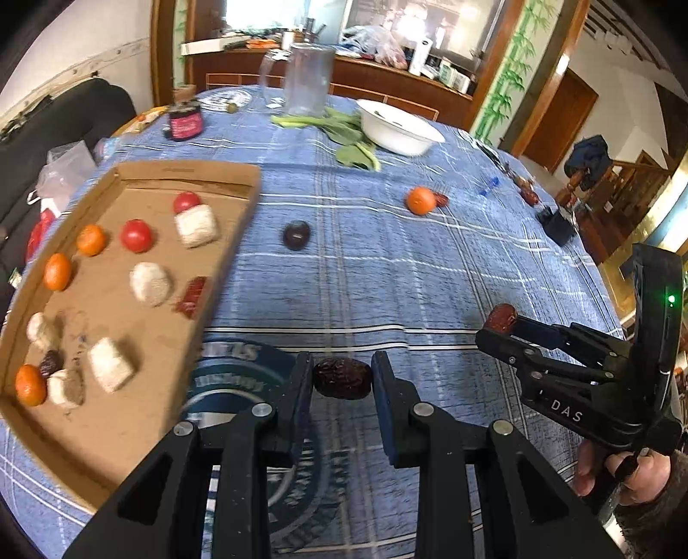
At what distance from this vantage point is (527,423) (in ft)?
0.561

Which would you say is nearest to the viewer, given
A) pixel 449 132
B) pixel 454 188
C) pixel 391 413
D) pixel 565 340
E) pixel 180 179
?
pixel 391 413

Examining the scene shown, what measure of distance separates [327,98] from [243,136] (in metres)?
0.161

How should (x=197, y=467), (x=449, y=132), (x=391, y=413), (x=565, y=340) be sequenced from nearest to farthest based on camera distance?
(x=197, y=467), (x=391, y=413), (x=565, y=340), (x=449, y=132)

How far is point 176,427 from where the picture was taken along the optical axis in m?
0.060

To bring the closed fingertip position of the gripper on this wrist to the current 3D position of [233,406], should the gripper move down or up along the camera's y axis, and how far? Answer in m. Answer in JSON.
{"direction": "down", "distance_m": 0.040}

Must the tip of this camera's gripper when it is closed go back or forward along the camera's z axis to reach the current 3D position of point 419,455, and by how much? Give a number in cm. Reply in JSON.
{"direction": "back", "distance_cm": 6.9}

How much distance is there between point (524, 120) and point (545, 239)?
32.32 inches

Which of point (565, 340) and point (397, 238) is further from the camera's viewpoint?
point (397, 238)

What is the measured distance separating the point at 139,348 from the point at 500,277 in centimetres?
35.7

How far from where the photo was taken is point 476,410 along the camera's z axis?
0.573 feet

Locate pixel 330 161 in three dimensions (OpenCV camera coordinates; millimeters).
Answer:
(-16, -169, 319)

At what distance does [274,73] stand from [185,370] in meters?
1.050

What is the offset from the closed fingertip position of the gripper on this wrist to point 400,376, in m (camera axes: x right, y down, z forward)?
(0.042, 0.028, 0.051)

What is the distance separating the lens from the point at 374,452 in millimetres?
147

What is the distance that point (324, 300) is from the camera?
205 millimetres

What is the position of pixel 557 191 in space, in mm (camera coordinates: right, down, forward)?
(3418, -1553, 2956)

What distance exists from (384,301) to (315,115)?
1.179 feet

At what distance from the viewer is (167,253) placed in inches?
7.63

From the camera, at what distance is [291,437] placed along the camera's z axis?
6.7 cm

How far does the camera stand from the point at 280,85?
0.752 m

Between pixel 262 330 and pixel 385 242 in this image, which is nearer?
pixel 262 330

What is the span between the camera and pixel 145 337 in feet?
0.495

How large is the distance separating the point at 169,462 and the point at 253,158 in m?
0.342

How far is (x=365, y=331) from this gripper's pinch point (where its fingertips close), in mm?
68

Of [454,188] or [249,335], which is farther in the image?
[454,188]

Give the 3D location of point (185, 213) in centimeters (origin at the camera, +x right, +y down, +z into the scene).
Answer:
(-13.2, -6.4, 18.7)
